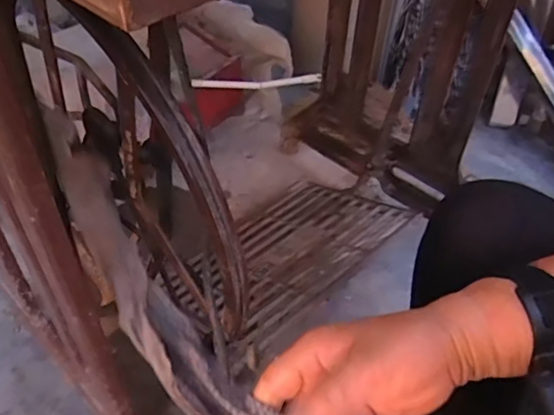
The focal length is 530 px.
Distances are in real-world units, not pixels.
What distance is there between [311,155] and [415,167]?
20.6 centimetres

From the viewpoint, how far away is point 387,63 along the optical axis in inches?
40.69

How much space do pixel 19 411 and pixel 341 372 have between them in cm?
49.1

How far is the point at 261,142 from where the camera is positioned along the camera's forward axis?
1.00m

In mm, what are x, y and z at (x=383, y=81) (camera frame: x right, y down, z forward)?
(212, -250, 1054)

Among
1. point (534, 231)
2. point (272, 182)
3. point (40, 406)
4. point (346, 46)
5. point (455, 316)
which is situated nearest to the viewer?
point (455, 316)

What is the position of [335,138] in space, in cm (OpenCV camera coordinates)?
(9.6, -11.2, 86.3)

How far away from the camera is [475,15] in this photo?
883 millimetres

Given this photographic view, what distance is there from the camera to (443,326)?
312mm

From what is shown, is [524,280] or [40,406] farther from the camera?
[40,406]

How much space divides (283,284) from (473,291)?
347 mm

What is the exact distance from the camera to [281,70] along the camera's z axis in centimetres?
94.8

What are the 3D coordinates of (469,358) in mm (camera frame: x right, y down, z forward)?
(113, 89, 313)

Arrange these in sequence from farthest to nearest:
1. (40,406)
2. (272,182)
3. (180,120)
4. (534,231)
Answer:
(272,182) → (40,406) → (534,231) → (180,120)

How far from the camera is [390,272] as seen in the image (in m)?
0.76

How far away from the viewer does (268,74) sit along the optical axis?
0.96m

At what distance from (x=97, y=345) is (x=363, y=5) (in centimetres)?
54.8

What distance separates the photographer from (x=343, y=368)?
28.5cm

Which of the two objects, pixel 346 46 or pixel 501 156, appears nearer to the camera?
pixel 346 46

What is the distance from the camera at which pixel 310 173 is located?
924 mm

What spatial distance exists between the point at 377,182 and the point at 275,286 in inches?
11.12

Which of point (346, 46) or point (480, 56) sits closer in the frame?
point (480, 56)

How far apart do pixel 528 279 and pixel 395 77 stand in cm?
79.2
